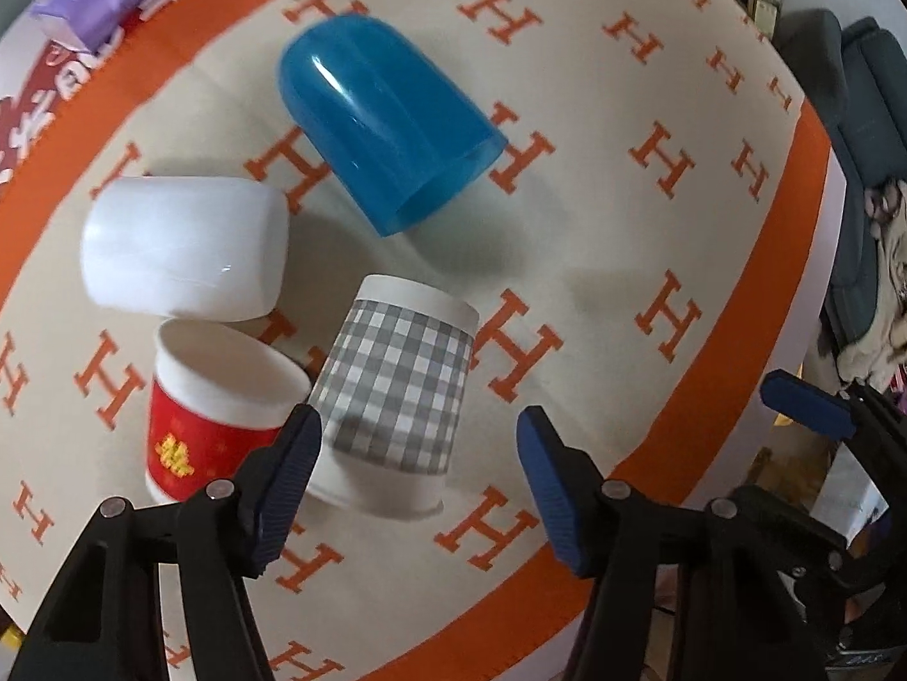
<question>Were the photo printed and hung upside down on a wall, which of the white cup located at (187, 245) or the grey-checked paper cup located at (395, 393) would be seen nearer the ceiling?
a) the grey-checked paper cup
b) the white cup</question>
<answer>a</answer>
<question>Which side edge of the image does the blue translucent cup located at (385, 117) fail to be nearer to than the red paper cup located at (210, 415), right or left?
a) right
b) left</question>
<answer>b</answer>
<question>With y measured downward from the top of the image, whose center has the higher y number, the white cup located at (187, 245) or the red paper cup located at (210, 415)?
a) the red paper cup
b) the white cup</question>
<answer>a</answer>
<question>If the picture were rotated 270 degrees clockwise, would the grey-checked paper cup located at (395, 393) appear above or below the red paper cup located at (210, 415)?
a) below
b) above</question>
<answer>b</answer>
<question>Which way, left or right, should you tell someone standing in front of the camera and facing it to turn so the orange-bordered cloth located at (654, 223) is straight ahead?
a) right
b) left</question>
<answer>b</answer>
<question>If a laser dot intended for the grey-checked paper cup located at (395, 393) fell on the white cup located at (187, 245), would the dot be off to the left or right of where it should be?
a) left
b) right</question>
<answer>a</answer>
